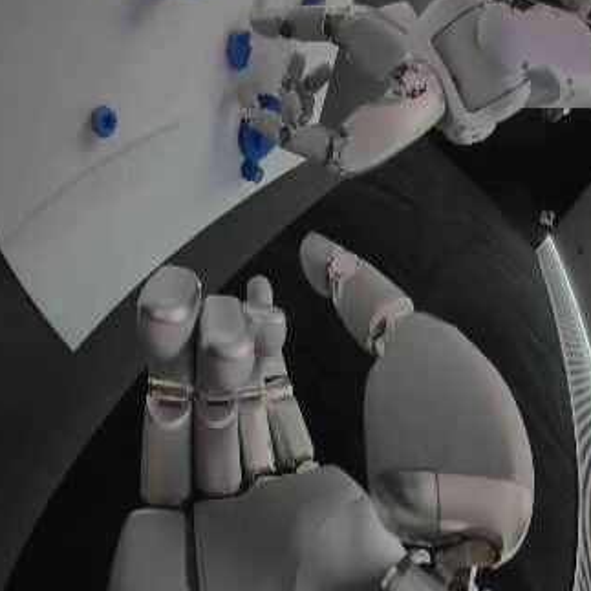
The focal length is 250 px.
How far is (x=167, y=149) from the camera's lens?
0.170m

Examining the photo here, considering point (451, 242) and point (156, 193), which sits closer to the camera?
point (156, 193)

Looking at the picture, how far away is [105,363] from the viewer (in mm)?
224

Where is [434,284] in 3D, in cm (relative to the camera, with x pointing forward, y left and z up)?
(108.3, -67.0, 5.4)

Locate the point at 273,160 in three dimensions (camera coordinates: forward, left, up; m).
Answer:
(0.320, 0.031, 0.147)

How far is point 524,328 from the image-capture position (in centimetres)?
119.6

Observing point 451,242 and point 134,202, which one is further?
point 451,242

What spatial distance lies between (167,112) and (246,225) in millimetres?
226

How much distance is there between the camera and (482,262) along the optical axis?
4.530ft

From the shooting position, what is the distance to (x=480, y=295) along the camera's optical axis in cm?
117.6

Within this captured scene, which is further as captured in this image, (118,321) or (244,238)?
(244,238)

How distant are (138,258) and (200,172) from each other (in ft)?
0.277

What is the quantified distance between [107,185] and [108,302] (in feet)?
0.296

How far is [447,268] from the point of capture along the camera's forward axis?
1.193 meters

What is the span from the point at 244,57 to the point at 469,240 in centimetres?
180.4

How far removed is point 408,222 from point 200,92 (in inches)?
53.07

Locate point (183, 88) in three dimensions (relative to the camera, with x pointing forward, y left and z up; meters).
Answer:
(0.147, 0.080, 0.118)

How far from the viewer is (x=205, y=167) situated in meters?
0.220

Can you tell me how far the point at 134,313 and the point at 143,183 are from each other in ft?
0.414

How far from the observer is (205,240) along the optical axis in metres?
0.296

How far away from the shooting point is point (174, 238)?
0.234 m

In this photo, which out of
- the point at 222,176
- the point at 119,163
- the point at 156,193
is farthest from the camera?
the point at 222,176

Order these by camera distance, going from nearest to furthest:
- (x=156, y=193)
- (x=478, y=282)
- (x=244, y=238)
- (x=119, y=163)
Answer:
(x=119, y=163)
(x=156, y=193)
(x=244, y=238)
(x=478, y=282)
